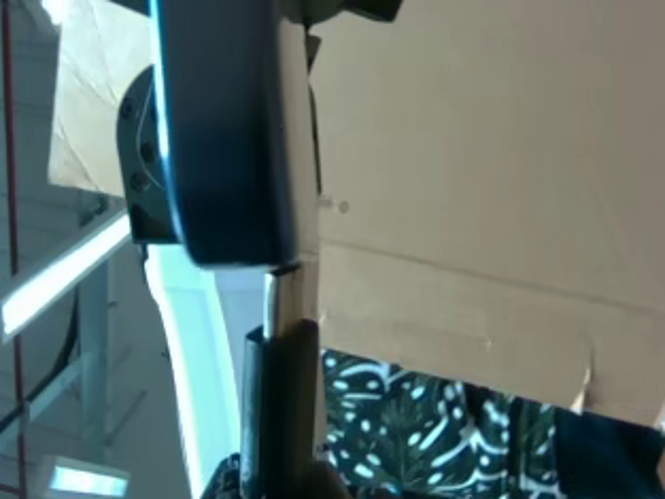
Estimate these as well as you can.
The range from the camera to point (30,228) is 367.5 cm.
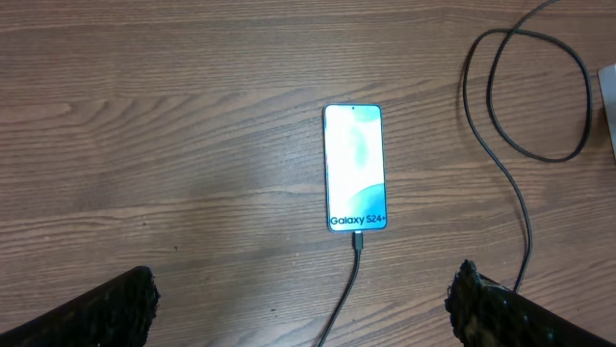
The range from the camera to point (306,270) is 38.4 cm.
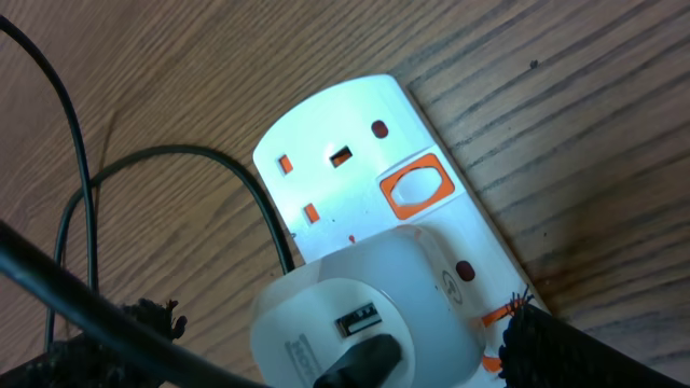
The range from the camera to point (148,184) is 21.7 cm.
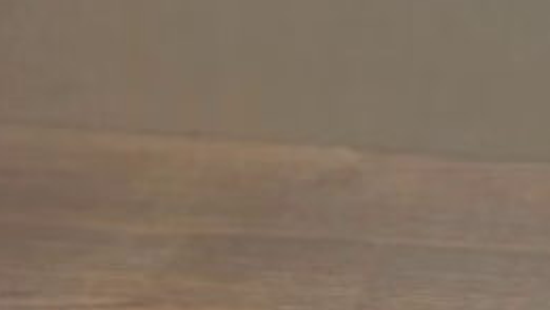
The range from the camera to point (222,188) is 56.5 cm.
